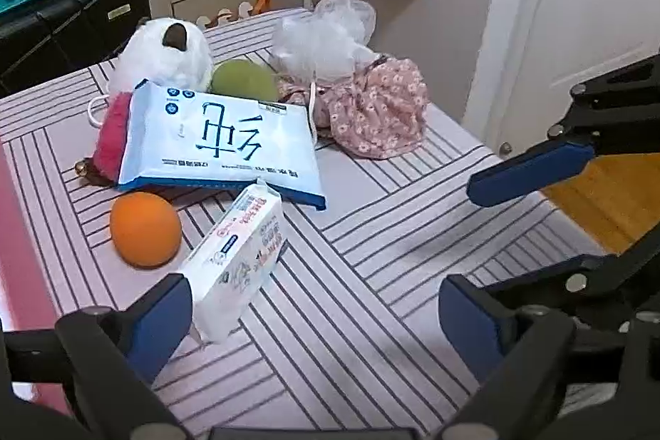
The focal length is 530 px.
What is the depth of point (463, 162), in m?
0.371
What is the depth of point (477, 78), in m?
1.026
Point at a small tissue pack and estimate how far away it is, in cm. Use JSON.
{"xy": [231, 264], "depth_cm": 25.5}
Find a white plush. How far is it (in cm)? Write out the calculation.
Position in the image: (145, 58)
Edges: (118, 55), (210, 54)
Apparent size = √((210 − 118)² + (55 − 54)²) = 92 px
Actual size ≈ 6.7 cm
Distance = focal length × actual size ÷ apparent size = 530 × 6.7 ÷ 92 = 38.6 cm
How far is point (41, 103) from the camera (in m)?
0.407
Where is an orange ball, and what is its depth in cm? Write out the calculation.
Position in the image: (145, 222)
Edges: (145, 192), (145, 267)
Apparent size = 267 − 192 = 75 px
Actual size ≈ 4.3 cm
Distance = focal length × actual size ÷ apparent size = 530 × 4.3 ÷ 75 = 30.4 cm
